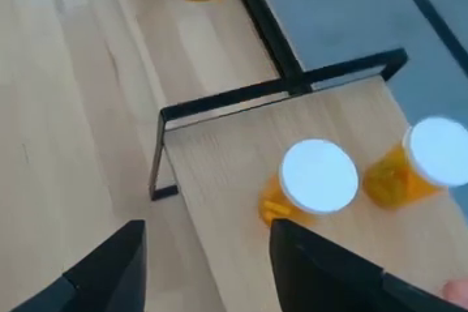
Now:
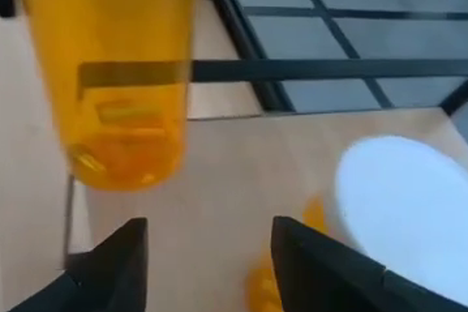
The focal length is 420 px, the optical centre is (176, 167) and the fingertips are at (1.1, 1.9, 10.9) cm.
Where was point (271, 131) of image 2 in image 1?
[268, 113]
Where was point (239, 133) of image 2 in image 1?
[249, 118]
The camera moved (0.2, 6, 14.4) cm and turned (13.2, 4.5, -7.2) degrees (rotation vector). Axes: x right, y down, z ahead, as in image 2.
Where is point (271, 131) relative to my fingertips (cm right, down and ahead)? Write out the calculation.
Match in image 1: (268, 113)
Lens distortion: small
Corrected for the turn = (268, 113) rotated by (-13.2, -4.5, 7.2) degrees = (234, 220)
Disparity in y = 220 - 131 = 89 px
Pixels from centre = 220 - 167 = 53 px
Depth = (focal length × move down - pixels from centre × move ahead) / disparity = (420 × 6 - 53 × 14.4) / 89 = (2520 - 763.2) / 89 = 1756.8 / 89 = 19.7 cm
Right of the camera = (x - centre x) × depth / focal length = (271 - 176) × 19.7 / 420 = 4.5 cm
Down from the camera = (y - centre y) × depth / focal length = (131 - 167) × 19.7 / 420 = -1.7 cm
From the fingertips = (right, down, depth) - fingertips = (4.5, -1.7, 19.7) - (1.1, 1.9, 10.9) = (3.4, -3.6, 8.8) cm
Between the fingers? no
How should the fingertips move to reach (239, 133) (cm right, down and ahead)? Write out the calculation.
Match in image 1: (249, 118)
Lens distortion: small
Corrected for the turn = (249, 118) rotated by (-13.2, -4.5, 7.2) degrees = (215, 222)
Disparity in y = 222 - 133 = 89 px
Pixels from centre = 222 - 167 = 55 px
Depth = (focal length × move down - pixels from centre × move ahead) / disparity = (420 × 6 - 55 × 14.4) / 89 = (2520 - 792) / 89 = 1728 / 89 = 19.4 cm
Right of the camera = (x - centre x) × depth / focal length = (239 - 176) × 19.4 / 420 = 2.9 cm
Down from the camera = (y - centre y) × depth / focal length = (133 - 167) × 19.4 / 420 = -1.6 cm
From the fingertips = (right, down, depth) - fingertips = (2.9, -1.6, 19.4) - (1.1, 1.9, 10.9) = (1.8, -3.5, 8.5) cm
Between the fingers? no
